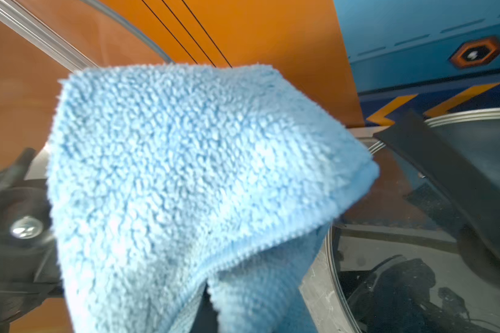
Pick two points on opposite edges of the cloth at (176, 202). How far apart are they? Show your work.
Real size ≈ 8.3 cm
Edge pixels: (50, 202), (355, 202)
Apparent size = 355 - 50 = 305 px
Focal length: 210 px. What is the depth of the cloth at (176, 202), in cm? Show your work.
Distance from the camera = focal length × real size / apparent size = 210 × 8.3 / 305 = 5.7 cm
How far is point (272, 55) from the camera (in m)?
0.37
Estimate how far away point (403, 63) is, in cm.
30.2
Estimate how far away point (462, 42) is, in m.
0.26
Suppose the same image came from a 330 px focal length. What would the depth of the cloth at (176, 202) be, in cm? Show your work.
Distance from the camera = focal length × real size / apparent size = 330 × 8.3 / 305 = 9.0 cm
